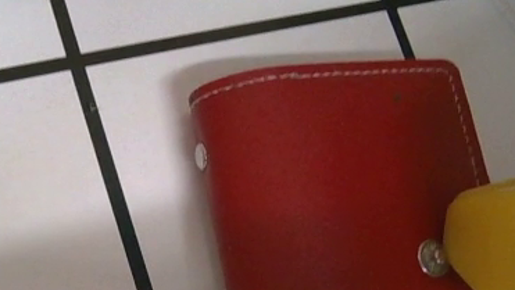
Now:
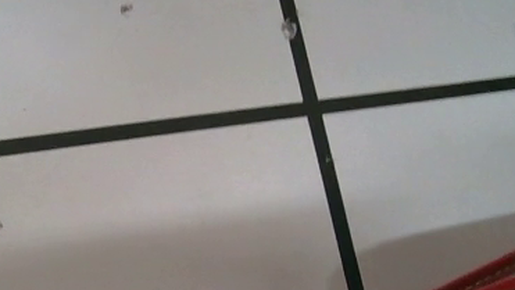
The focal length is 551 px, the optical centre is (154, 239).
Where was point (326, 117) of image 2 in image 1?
[90, 69]
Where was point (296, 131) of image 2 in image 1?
[60, 84]
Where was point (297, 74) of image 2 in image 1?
[59, 31]
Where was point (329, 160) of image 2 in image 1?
[94, 109]
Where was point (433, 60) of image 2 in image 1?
[191, 10]
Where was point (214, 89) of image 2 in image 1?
out of view
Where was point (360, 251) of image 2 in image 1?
[127, 191]
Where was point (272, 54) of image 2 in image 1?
[33, 14]
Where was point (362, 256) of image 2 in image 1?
[130, 194]
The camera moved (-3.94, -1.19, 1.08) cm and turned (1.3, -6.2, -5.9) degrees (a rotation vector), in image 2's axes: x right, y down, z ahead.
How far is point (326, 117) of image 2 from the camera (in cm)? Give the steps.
Same point in image 1: (90, 69)
Lens distortion: small
Corrected for the turn = (90, 69) rotated by (-1.3, 6.2, 5.9) degrees = (167, 81)
Disparity in x = 167 - 326 = -159 px
Pixels from centre = 167 - 154 = 13 px
Depth = (focal length * move right - pixels from centre * move ahead) / disparity = (551 * (-3.94) - 13 * 1.08) / (-159) = (-2170.94 - 14.04) / (-159) = -2184.98 / (-159) = 13.7 cm
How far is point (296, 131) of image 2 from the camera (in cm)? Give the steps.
Same point in image 1: (60, 84)
Lens distortion: small
Corrected for the turn = (60, 84) rotated by (-1.3, 6.2, 5.9) degrees = (136, 93)
Disparity in x = 136 - 296 = -160 px
Pixels from centre = 136 - 154 = -18 px
Depth = (focal length * move right - pixels from centre * move ahead) / disparity = (551 * (-3.94) - (-18) * 1.08) / (-160) = (-2170.94 - (-19.44)) / (-160) = -2151.5 / (-160) = 13.4 cm
